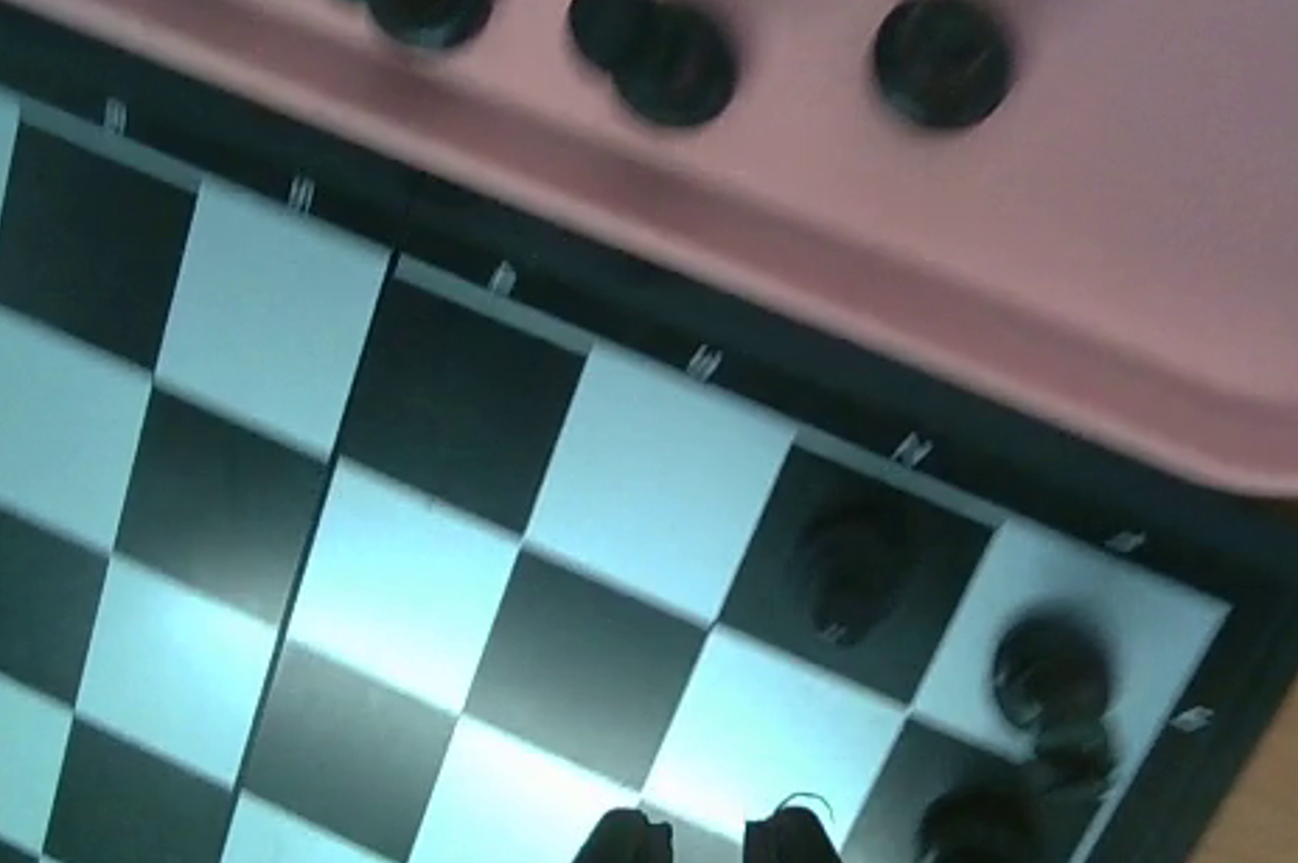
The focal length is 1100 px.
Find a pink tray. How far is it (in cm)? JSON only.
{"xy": [1265, 233], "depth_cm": 15.2}
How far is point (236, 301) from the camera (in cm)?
16.7
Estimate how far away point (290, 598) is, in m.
0.177
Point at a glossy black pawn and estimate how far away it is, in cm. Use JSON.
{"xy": [940, 57], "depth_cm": 14.4}
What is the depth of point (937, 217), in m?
0.159
